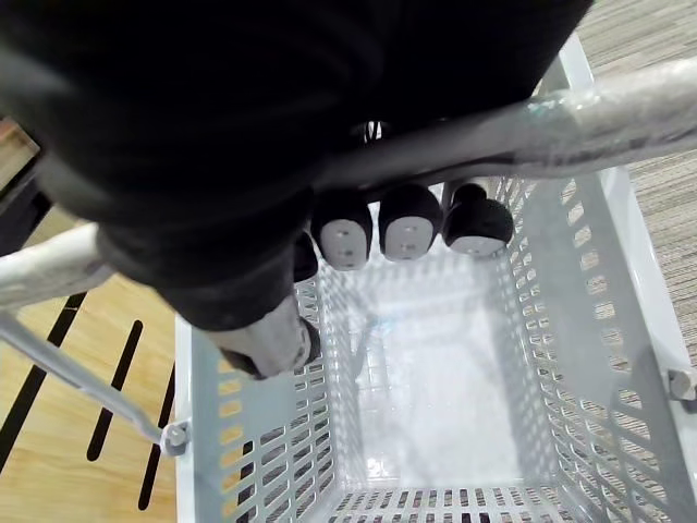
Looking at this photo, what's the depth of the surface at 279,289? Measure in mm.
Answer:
Close to 72 millimeters.
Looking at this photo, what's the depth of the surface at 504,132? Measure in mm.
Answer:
Close to 70 millimeters.
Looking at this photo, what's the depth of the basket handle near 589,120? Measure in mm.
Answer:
Close to 65 millimeters.
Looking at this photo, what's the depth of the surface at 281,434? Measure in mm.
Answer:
Close to 266 millimeters.
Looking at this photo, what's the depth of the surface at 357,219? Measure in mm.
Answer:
Close to 86 millimeters.
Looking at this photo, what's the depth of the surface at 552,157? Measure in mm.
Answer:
Close to 71 millimeters.
